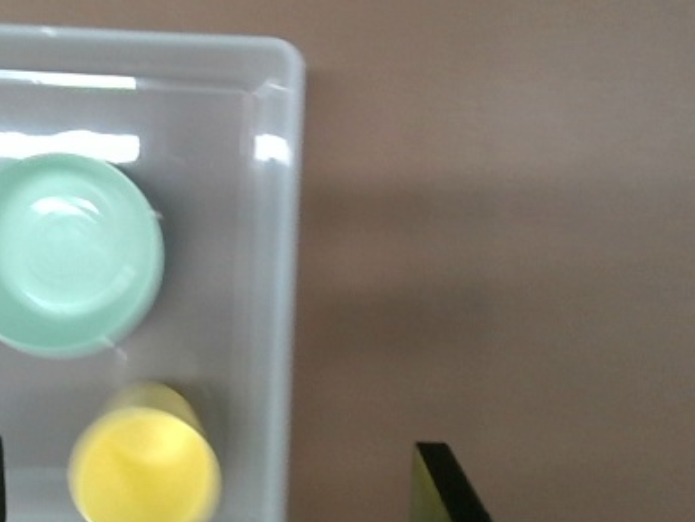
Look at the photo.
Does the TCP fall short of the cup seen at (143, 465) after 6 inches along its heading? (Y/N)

Y

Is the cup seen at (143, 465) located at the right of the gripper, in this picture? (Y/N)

N

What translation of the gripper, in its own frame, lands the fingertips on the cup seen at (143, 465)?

2.3 inches to the left, 4.5 inches down, 10.1 inches forward

